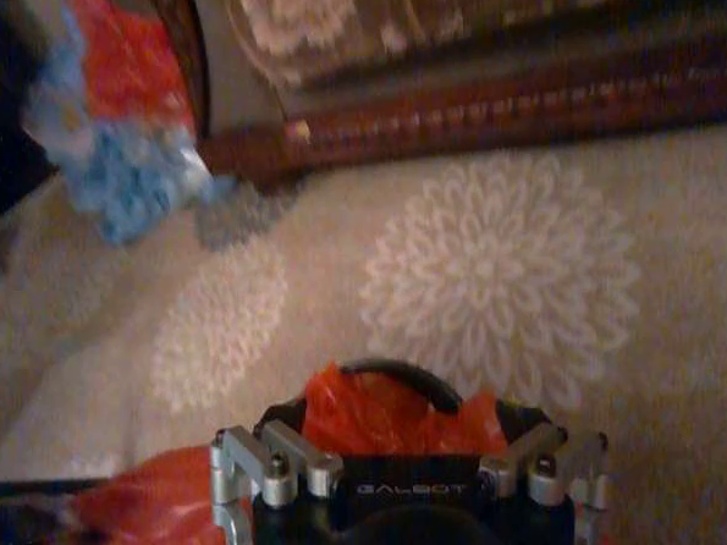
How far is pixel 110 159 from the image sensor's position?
1098 mm

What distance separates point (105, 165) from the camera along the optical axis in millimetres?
1105

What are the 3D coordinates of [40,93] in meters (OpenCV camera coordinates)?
(-0.902, -0.375, 1.142)

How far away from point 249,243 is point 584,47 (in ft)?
2.392

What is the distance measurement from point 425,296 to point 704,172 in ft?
1.490

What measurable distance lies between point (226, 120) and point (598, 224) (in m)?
0.742

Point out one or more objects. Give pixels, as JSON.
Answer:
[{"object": "trash bin", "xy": [398, 375]}]

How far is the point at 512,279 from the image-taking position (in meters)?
0.639

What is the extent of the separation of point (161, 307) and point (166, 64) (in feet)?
1.383

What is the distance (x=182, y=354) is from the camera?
0.840 metres

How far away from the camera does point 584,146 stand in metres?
0.710

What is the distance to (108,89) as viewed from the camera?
98.5cm

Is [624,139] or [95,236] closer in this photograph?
[624,139]

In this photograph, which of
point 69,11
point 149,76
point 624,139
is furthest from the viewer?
point 69,11

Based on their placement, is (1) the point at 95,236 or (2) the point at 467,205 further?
(1) the point at 95,236

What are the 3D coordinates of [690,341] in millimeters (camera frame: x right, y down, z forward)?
(421, 67, 490)

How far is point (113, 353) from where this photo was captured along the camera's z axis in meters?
0.929

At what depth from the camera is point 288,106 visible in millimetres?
801
